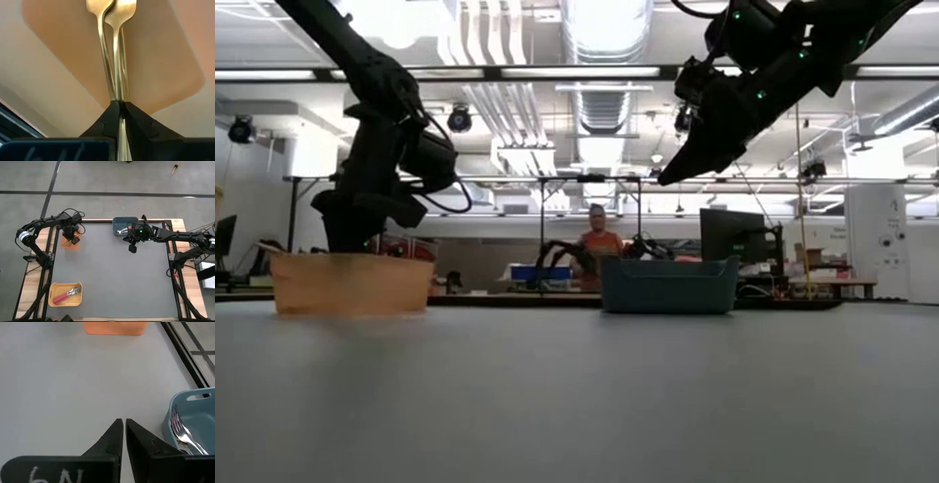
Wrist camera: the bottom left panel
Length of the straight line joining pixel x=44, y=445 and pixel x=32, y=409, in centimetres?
7.8 centimetres.
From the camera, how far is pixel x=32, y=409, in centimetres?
28.1 centimetres.
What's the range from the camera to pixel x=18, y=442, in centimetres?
24.9 centimetres.
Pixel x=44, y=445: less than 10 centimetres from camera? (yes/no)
No.
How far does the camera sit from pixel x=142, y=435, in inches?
3.0 inches.
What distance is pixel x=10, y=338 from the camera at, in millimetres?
380 millimetres.
